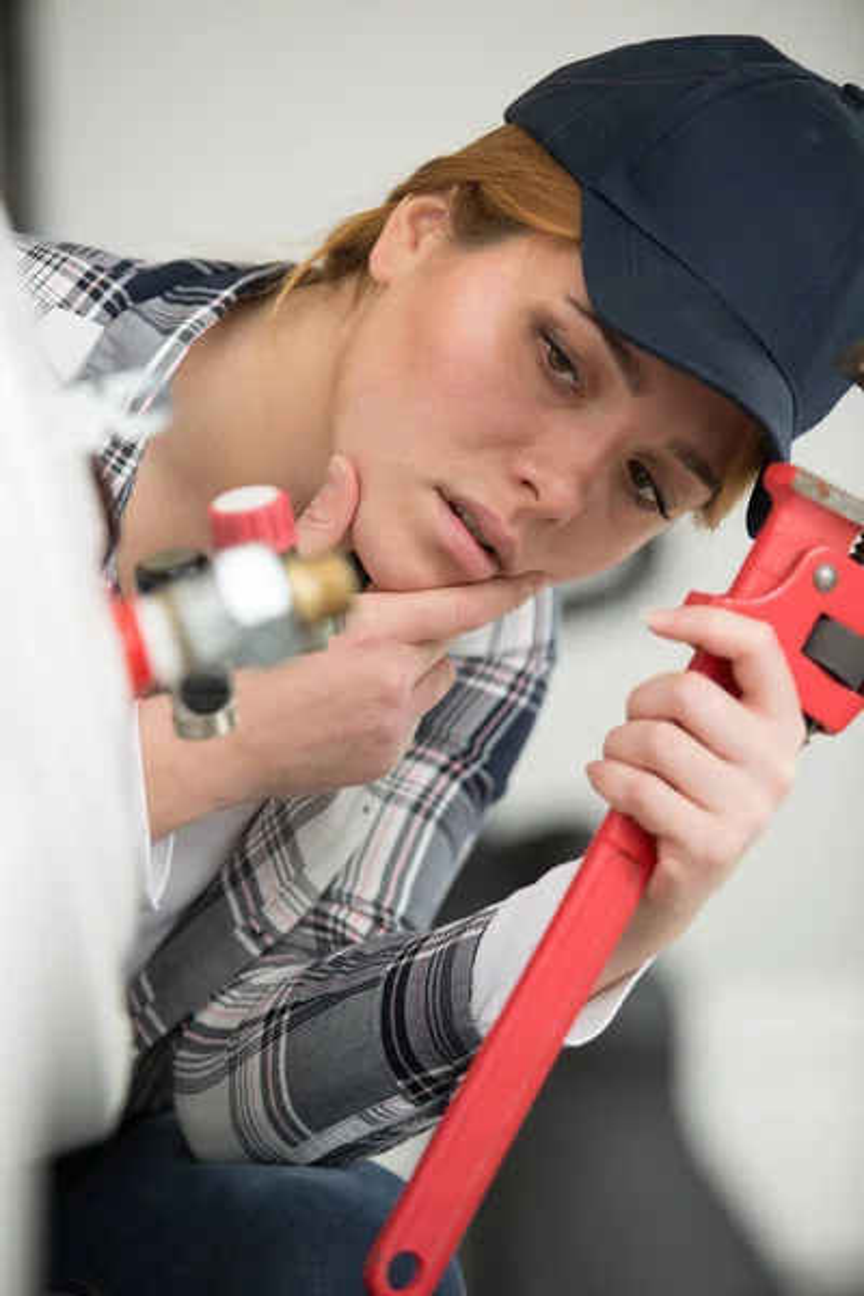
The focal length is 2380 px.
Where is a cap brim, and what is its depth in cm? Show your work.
Location: (681, 322)
Endpoints: (586, 189), (789, 448)
Size in pixels = √((789 - 586)² + (448 - 189)²) = 329 px
Real size ≈ 16.0 cm
Depth = focal length × real size / size in pixels = 2380 × 16.0 / 329 = 115.7 cm
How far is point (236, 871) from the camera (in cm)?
150.2
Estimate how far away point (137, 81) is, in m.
1.555
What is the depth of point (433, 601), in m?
1.288
